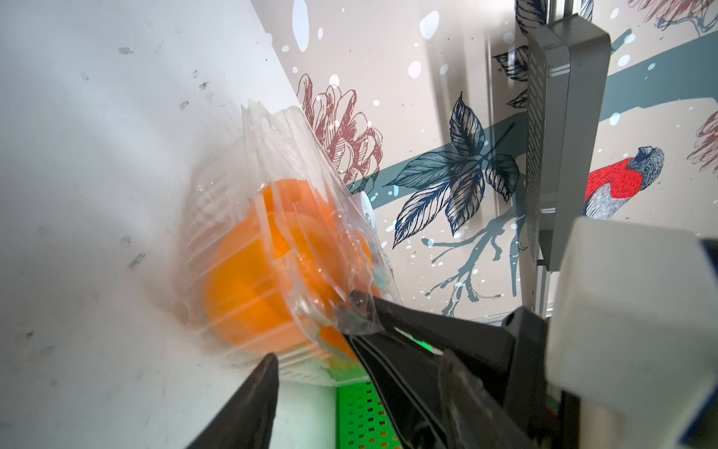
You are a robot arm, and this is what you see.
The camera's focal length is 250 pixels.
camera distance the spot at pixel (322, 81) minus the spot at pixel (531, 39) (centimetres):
9
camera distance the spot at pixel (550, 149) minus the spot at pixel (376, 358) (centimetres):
24
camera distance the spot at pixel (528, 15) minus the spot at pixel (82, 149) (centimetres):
28
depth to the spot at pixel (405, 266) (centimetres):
74
